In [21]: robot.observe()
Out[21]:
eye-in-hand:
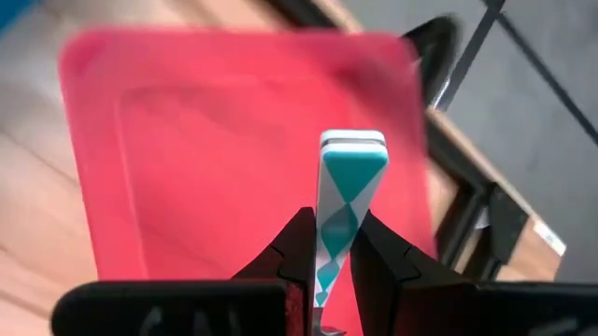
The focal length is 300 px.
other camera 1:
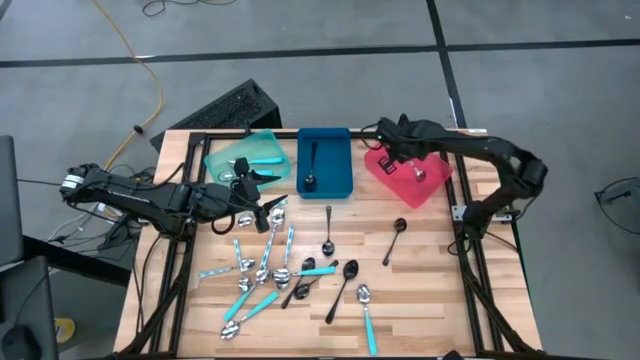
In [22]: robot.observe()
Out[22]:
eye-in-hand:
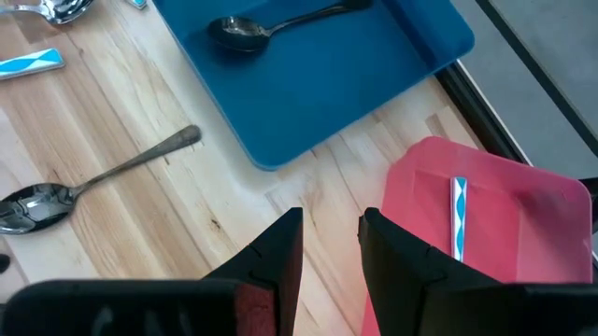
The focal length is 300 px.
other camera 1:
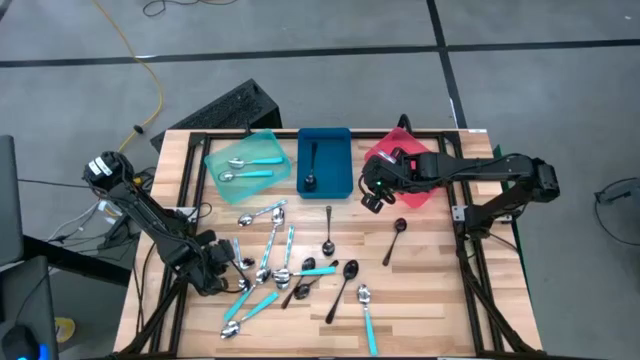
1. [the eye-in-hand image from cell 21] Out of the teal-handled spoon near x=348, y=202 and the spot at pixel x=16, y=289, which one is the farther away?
The spot at pixel x=16, y=289
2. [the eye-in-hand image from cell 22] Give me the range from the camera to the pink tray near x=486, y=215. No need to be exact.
33 centimeters
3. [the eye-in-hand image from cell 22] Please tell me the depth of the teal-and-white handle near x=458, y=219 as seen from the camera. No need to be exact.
32 centimeters
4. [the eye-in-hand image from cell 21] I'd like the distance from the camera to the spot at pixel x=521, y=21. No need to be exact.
157 centimeters
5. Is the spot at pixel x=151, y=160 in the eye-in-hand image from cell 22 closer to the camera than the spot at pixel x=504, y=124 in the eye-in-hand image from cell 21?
Yes
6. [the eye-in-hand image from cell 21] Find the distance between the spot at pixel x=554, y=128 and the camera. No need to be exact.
168 centimeters
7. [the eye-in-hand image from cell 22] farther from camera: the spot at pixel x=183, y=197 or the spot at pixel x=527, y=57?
The spot at pixel x=527, y=57
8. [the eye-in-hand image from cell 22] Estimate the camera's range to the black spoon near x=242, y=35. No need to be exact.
30 centimeters
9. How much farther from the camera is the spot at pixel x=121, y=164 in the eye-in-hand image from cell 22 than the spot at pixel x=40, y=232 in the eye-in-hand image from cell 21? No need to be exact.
10 centimeters
